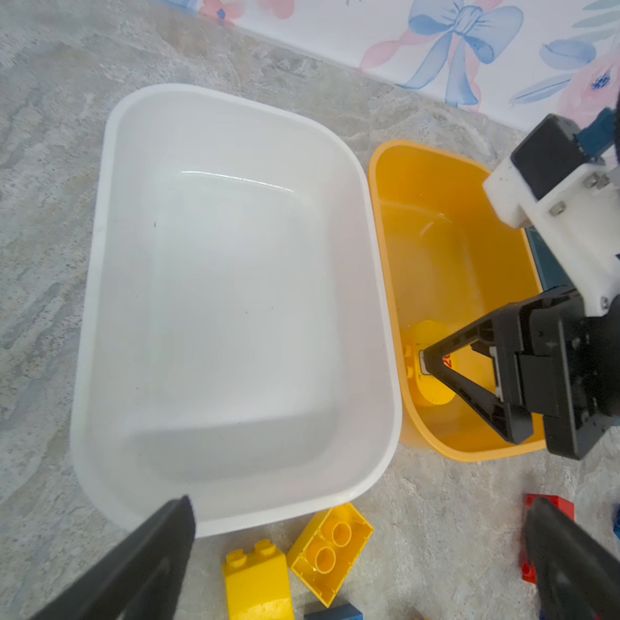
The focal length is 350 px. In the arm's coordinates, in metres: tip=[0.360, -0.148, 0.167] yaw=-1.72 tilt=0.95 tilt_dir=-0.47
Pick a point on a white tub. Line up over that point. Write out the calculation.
White tub: at (219, 296)
Where the gripper would land: (280, 503)
Gap right in the image ≈ -0.042 m
Gap up in the image ≈ 0.123 m
Image right, in the arm's axes = (cos(yaw), sin(yaw)) = (cos(-1.72), sin(-1.72)) = (-0.149, -0.989)
Image up, in the arm's axes = (-sin(yaw), cos(yaw)) = (0.989, -0.149)
Move = gap right × image right + gap up × image up = -0.042 × (-0.149, -0.989) + 0.123 × (0.989, -0.149) = (0.128, 0.023) m
Goal = tip + move = (0.360, -0.148) + (0.128, 0.023) = (0.488, -0.125) m
Distance to move = √(0.128² + 0.023²) = 0.130 m
Lined up before the move (within 0.02 m)? 0.130 ≥ 0.02, so no
